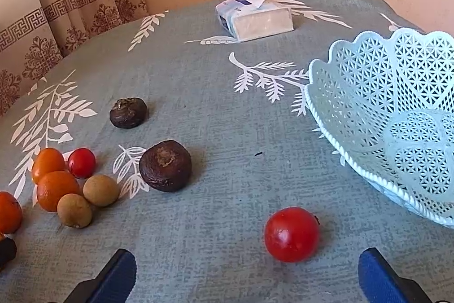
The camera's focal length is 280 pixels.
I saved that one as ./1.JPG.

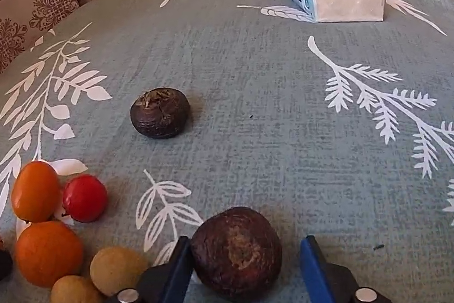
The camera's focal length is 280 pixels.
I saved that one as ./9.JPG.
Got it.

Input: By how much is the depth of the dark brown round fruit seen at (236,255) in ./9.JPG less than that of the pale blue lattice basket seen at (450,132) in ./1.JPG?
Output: 6.8 cm
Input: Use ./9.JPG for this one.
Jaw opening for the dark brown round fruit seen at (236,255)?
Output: 3.8 cm
